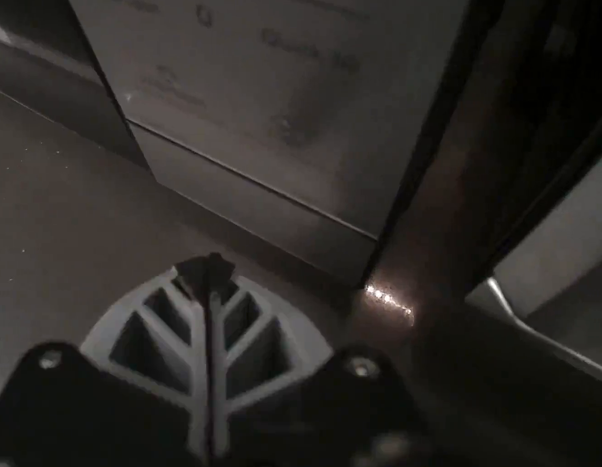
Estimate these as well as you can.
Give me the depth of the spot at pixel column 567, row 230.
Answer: Depth: 8.8 centimeters.
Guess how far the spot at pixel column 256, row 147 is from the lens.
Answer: 10.6 centimeters from the camera.
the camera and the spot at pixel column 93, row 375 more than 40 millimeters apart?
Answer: Yes
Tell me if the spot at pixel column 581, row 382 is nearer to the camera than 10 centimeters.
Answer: No
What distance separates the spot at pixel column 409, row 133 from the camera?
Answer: I'd say 7.7 centimeters.
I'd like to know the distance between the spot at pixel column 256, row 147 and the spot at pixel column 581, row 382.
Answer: Roughly 13.4 centimeters.
